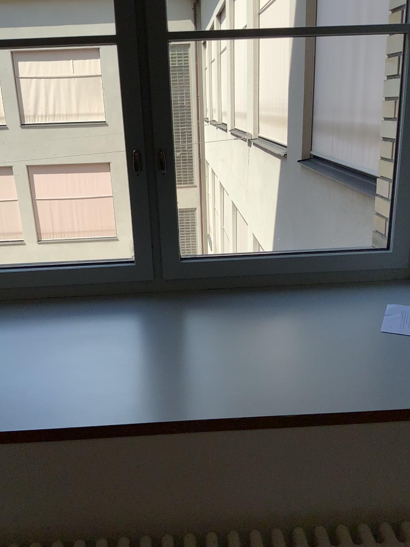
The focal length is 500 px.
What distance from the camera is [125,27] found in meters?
1.45

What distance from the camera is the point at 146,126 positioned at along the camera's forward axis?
60.7 inches

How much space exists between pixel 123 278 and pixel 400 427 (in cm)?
100

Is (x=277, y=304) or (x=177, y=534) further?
(x=277, y=304)

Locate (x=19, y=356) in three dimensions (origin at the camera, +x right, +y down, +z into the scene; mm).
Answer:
(-483, 216, 1304)

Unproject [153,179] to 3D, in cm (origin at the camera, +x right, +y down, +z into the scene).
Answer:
(-16, -30, 159)

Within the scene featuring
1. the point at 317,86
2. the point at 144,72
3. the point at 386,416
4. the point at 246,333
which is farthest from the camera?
the point at 317,86

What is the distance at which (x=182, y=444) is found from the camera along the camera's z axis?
106 cm

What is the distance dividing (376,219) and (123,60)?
44.6 inches

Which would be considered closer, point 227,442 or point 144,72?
point 227,442

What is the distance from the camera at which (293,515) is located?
1.13 metres

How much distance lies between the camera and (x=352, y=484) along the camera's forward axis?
112cm

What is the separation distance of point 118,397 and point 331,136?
3.44 m

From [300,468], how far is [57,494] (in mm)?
527

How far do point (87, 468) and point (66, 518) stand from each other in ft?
0.47

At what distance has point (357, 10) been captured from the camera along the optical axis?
363 cm

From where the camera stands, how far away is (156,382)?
1159 mm

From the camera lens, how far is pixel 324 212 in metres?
3.92

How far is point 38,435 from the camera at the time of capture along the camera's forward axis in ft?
3.33

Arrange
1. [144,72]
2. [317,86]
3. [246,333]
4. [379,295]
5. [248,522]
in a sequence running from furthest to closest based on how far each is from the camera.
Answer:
[317,86], [379,295], [144,72], [246,333], [248,522]

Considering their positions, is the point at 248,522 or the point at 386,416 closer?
the point at 386,416

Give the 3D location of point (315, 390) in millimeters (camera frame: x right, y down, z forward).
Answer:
(242, 255, 1115)

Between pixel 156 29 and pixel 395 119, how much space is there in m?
0.90
